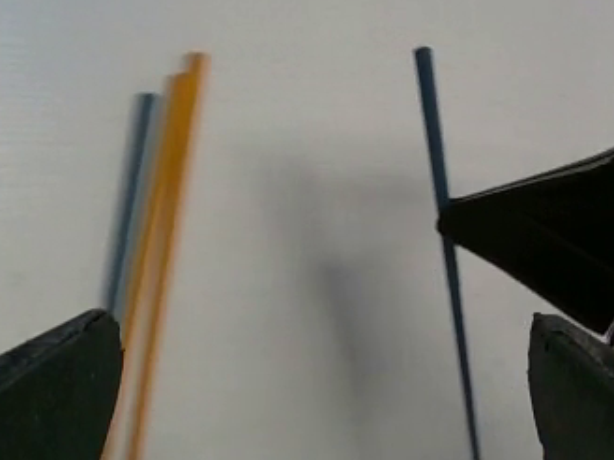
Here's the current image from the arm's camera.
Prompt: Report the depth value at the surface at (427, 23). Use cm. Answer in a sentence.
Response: The surface at (427, 23) appears at a camera distance of 47.9 cm.

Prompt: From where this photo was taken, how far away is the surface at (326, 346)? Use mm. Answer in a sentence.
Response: Measured from the camera, the surface at (326, 346) is 394 mm away.

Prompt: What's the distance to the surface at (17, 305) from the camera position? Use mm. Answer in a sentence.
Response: Seen from the camera, the surface at (17, 305) lies at a depth of 285 mm.

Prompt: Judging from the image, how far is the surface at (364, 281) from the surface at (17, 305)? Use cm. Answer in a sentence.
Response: Between the surface at (364, 281) and the surface at (17, 305), the distance is 19.5 cm.

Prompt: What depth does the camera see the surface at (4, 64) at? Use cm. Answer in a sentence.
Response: The estimated depth of the surface at (4, 64) from the camera is 28.9 cm.

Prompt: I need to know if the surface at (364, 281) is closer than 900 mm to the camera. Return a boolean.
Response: true

